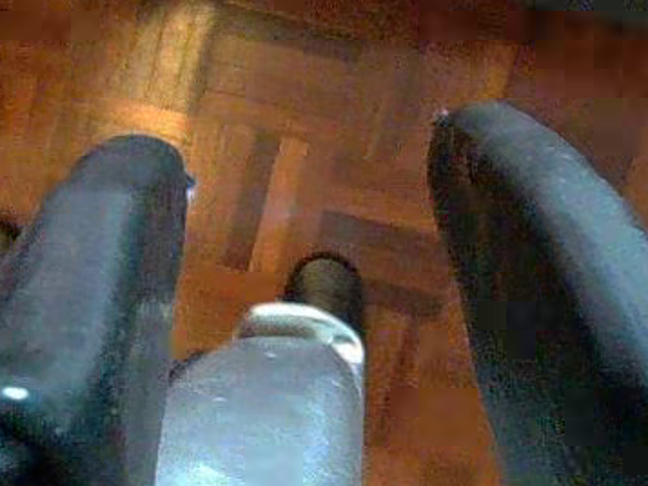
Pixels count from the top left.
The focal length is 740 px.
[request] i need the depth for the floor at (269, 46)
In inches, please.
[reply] Approximately 25.0 in.
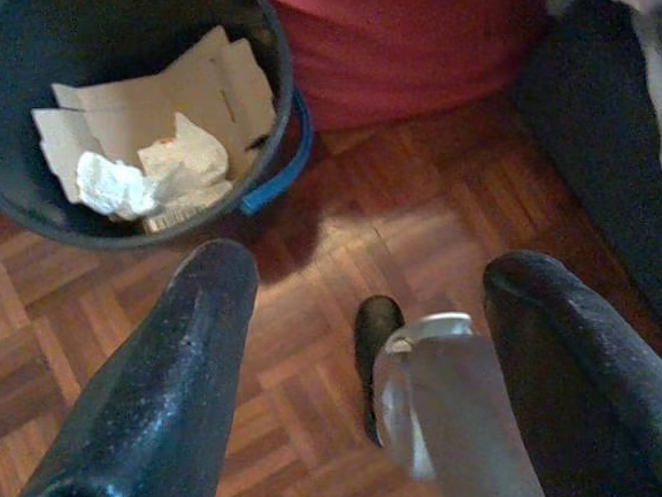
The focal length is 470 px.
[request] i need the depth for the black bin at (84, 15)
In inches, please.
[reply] Approximately 19.2 in.
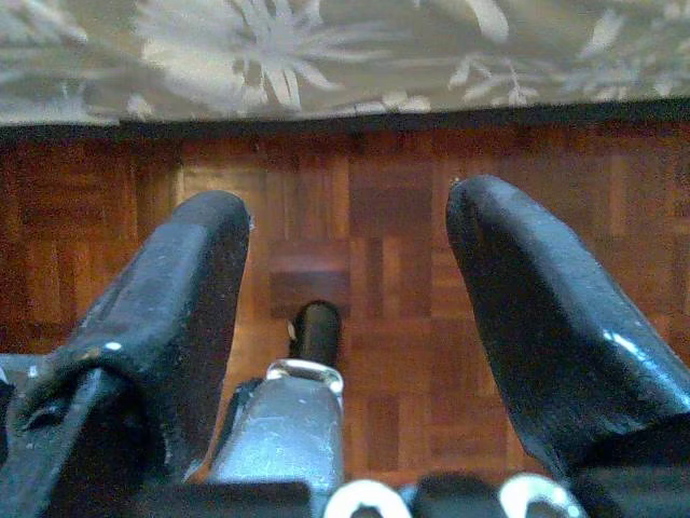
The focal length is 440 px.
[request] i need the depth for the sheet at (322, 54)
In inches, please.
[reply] Approximately 14.9 in.
